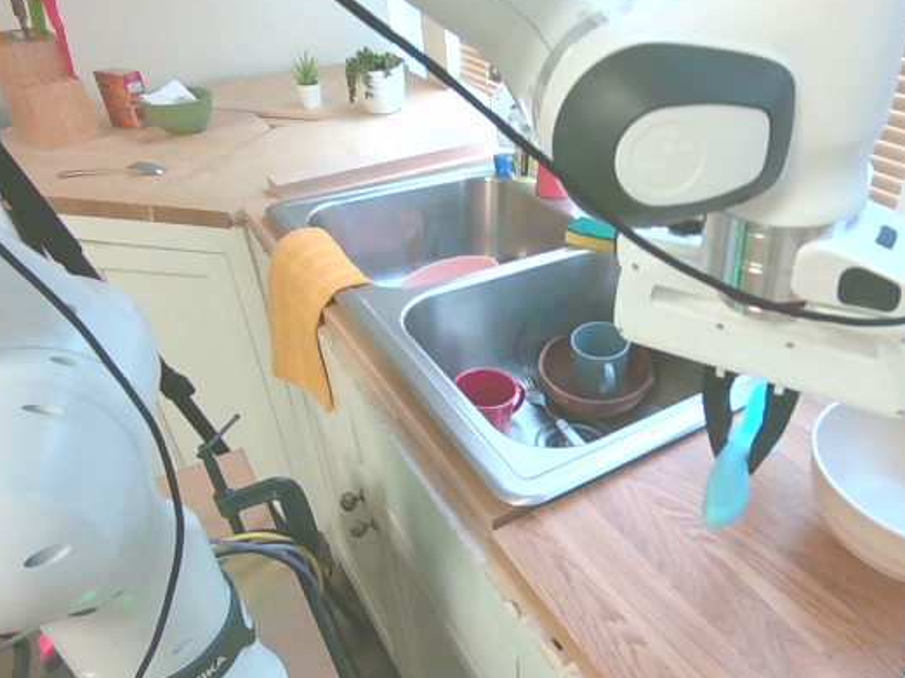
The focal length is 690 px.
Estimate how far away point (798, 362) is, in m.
0.423
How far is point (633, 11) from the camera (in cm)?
31.0
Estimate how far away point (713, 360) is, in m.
0.458
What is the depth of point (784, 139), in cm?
30.9
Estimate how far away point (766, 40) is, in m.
0.295
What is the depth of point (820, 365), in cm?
41.5
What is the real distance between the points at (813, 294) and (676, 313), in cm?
10.0
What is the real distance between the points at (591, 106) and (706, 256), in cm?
13.7
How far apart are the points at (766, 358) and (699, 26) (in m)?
0.211
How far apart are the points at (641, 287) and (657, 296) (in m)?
0.012
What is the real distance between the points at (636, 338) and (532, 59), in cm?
19.8
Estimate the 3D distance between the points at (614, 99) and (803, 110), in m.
0.092
